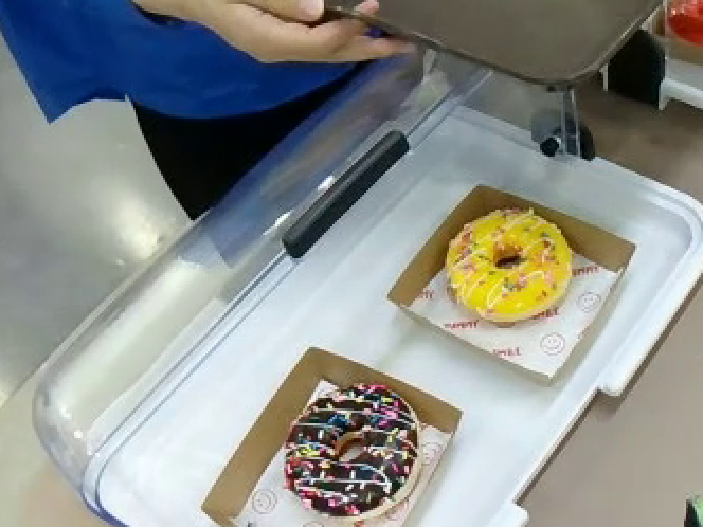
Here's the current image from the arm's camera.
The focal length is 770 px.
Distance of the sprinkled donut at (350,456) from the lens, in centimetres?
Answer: 49.2
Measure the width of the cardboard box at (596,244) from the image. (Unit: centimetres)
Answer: 14.1
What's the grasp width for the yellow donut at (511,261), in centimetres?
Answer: 9.2
